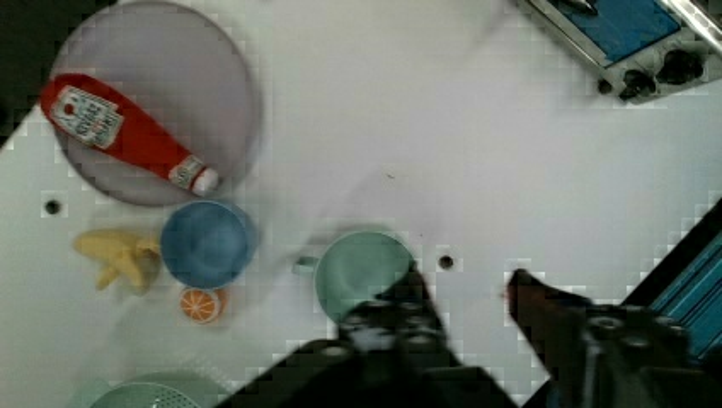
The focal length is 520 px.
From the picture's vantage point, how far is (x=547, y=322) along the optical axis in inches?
5.62

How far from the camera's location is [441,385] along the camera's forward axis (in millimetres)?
84

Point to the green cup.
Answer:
[365,271]

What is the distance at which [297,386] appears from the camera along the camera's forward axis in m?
0.093
